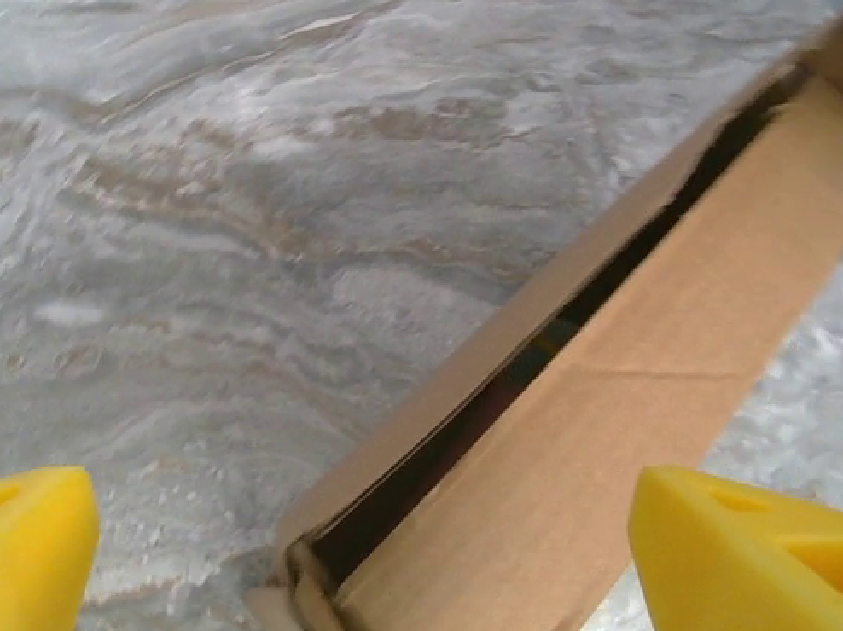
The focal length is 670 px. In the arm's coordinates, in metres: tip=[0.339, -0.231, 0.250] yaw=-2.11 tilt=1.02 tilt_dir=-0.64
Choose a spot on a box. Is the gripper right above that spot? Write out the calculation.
Box: pixel (465, 541)
Going straight down, the gripper lands at: (315, 568)
Error right in the image ≈ 0.034 m
Error up in the image ≈ 0.005 m
Image right, in the arm's axes = (cos(yaw), sin(yaw)) = (cos(-2.11), sin(-2.11)) = (-0.513, -0.858)
Image up, in the arm's axes = (-sin(yaw), cos(yaw)) = (0.858, -0.513)
Move = error right * image right + error up * image up = 0.034 * (-0.513, -0.858) + 0.005 * (0.858, -0.513) = (-0.013, -0.032) m
New position = tip + move = (0.339, -0.231) + (-0.013, -0.032) = (0.326, -0.263) m
Distance to move = sqrt((-0.013)^2 + (-0.032)^2) = 0.035 m
Lined up (within 0.02 m)? 0.035 >= 0.02, so no
